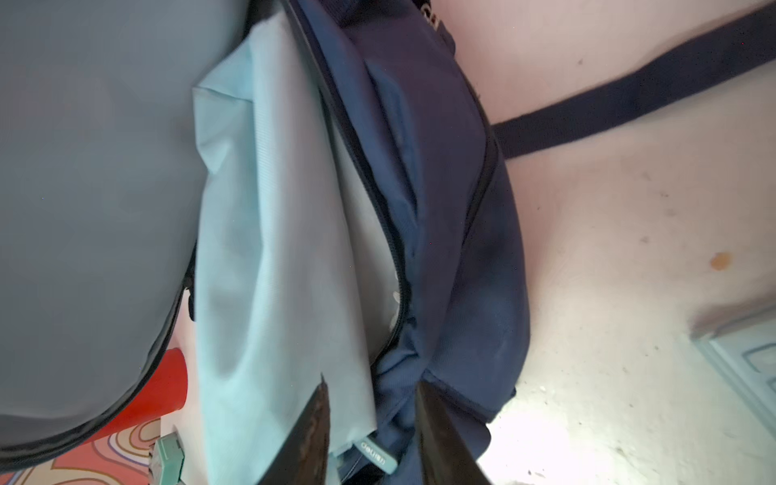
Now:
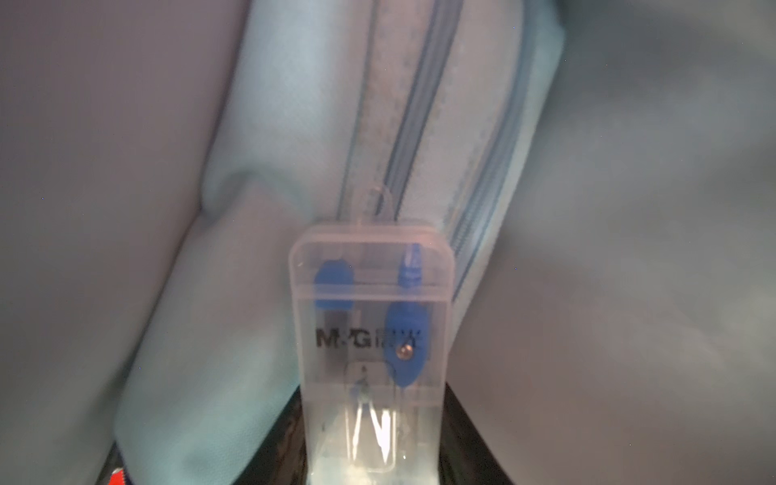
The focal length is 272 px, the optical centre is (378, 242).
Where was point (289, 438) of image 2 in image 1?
on the gripper
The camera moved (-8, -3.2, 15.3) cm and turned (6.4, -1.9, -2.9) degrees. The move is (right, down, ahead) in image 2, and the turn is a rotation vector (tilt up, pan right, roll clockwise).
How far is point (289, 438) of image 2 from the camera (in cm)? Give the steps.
Same point in image 1: it moves with the camera, so can't triangulate
Depth by eye ≈ 6.8 cm
